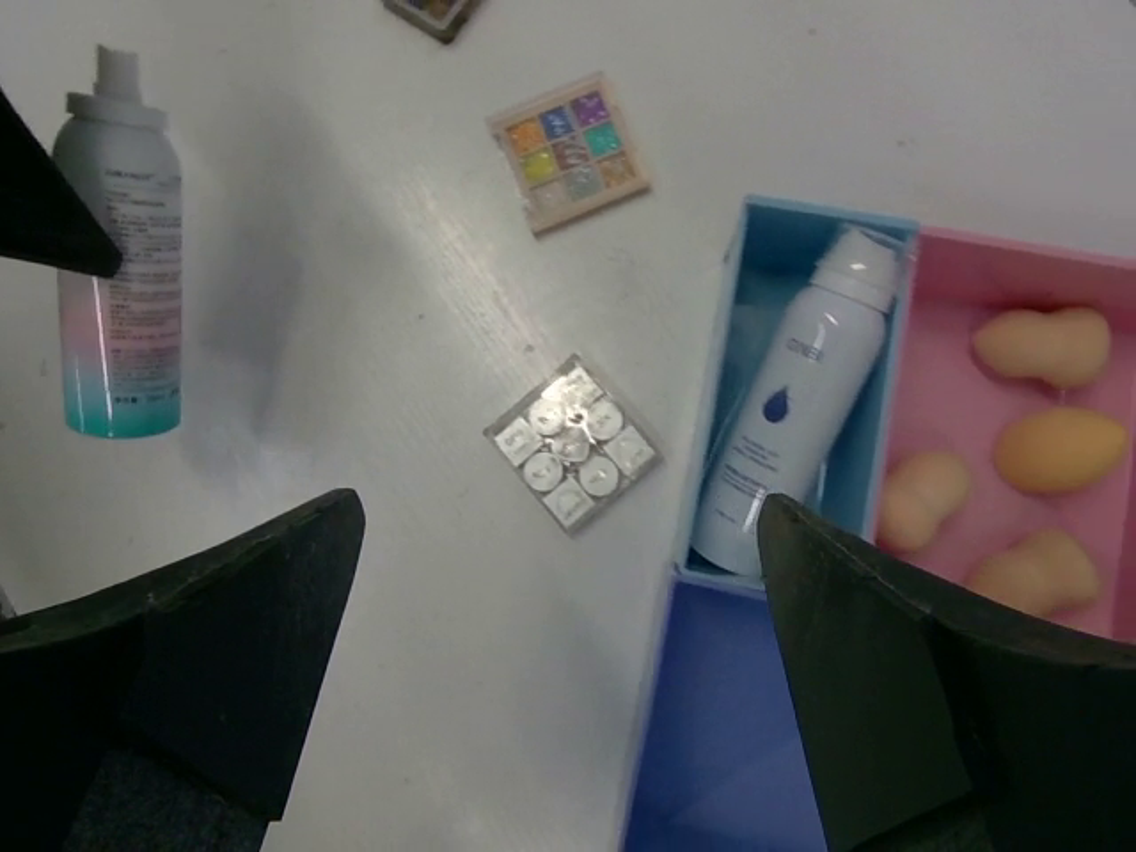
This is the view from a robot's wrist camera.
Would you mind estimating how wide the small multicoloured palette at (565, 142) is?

2.6 in

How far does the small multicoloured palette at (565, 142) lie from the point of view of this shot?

15.2 in

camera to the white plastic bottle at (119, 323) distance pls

11.2 in

